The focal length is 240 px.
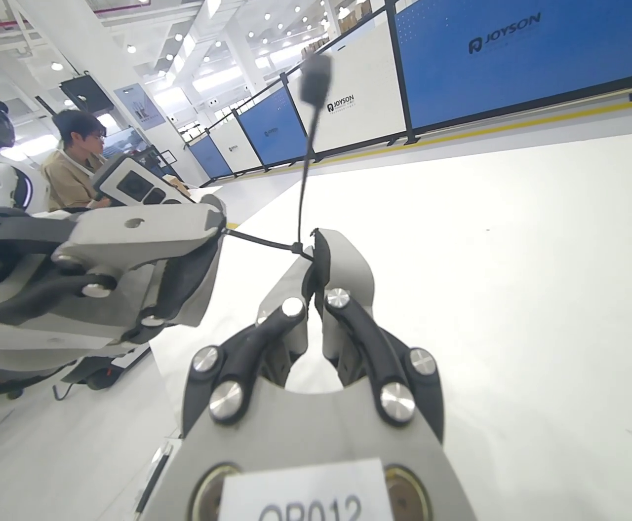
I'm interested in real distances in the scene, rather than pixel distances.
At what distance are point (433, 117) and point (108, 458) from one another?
3.234m

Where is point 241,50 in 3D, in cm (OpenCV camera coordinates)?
(-175.0, -445.4, 495.4)

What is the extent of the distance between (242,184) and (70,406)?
3.070m

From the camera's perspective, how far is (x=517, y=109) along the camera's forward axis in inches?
69.33

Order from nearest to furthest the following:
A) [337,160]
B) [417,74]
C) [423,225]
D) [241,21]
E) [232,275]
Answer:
1. [423,225]
2. [232,275]
3. [417,74]
4. [337,160]
5. [241,21]

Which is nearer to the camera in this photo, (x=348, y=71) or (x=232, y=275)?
(x=232, y=275)

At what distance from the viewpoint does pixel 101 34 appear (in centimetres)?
348.0

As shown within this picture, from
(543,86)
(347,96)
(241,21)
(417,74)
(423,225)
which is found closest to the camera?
(423,225)

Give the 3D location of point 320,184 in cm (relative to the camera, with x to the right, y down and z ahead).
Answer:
(0.4, -18.2, 63.2)

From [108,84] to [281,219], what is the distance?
17.260ft

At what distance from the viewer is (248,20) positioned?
475.5 centimetres

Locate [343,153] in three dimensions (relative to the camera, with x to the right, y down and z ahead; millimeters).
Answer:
(326, -1263, 2951)

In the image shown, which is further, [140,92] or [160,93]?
[160,93]

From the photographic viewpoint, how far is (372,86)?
2204 millimetres

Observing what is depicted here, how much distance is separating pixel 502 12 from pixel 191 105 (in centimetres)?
596.8

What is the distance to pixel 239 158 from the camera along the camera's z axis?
3983mm

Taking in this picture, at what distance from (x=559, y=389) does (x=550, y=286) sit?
90mm

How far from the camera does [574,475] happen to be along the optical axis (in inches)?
4.62

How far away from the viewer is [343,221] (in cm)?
42.1

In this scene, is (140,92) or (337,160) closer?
(337,160)

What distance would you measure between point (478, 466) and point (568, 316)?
5.22 inches

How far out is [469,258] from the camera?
0.250 m

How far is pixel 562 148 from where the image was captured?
0.329 m
